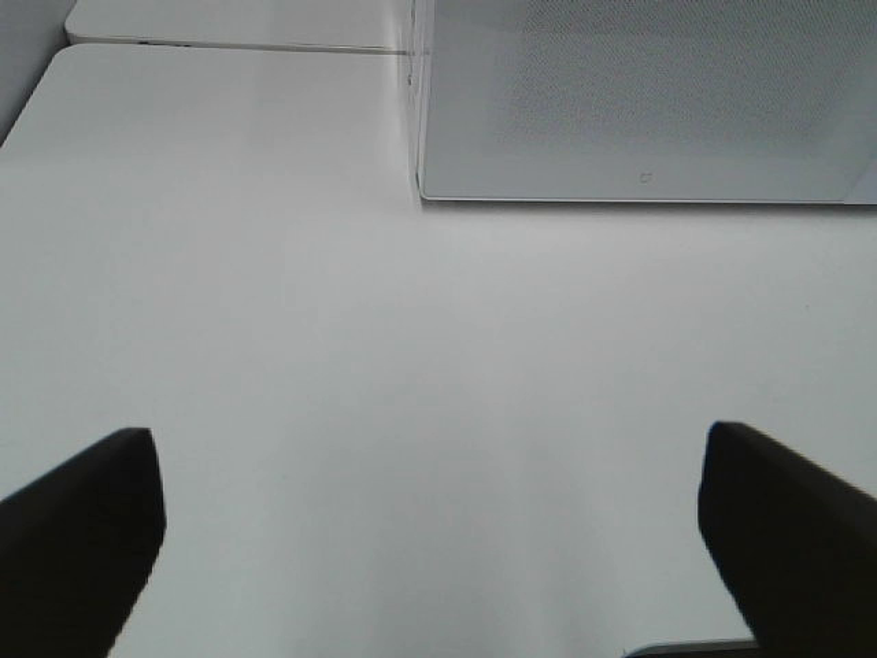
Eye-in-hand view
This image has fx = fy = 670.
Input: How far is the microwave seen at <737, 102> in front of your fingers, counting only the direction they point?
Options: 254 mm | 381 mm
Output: 381 mm
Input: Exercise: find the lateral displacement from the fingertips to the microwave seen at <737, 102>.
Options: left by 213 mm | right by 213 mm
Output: right by 213 mm
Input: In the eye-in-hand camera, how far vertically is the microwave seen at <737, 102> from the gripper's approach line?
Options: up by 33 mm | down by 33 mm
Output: up by 33 mm
